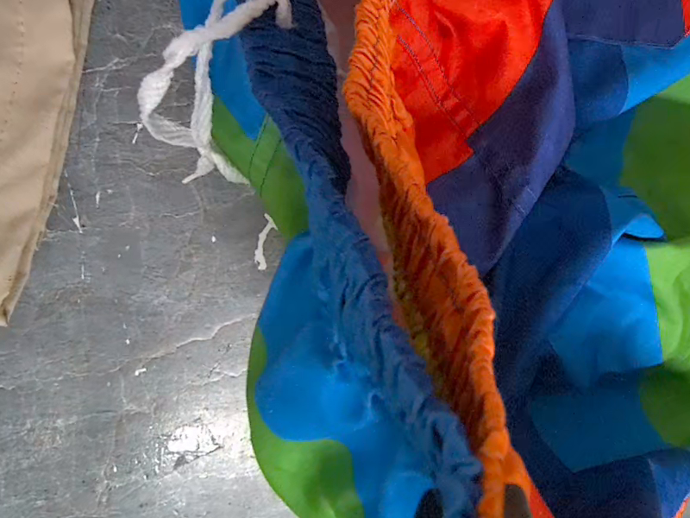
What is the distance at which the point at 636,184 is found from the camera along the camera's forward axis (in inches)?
11.66

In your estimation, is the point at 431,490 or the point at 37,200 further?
the point at 37,200

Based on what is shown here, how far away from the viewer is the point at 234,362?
303 millimetres

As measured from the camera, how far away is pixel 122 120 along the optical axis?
0.881ft

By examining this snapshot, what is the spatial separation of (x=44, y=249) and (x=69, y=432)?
0.079 m

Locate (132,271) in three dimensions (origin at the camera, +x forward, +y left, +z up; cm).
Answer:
(28.6, 8.9, -0.3)

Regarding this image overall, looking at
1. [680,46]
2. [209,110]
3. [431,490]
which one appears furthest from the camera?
[680,46]

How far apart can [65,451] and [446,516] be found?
0.269 meters

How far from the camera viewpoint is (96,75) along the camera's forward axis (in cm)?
26.3

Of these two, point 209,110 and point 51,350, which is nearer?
point 209,110

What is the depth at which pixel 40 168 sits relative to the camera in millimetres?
258

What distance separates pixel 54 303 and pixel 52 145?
66mm

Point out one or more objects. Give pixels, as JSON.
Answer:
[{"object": "waistband", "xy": [444, 277]}]

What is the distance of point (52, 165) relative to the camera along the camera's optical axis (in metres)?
0.262

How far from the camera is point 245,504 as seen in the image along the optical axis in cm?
32.4

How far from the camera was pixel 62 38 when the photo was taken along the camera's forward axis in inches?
9.95

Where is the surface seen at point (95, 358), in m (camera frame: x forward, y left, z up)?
(0.294, 0.105, -0.039)
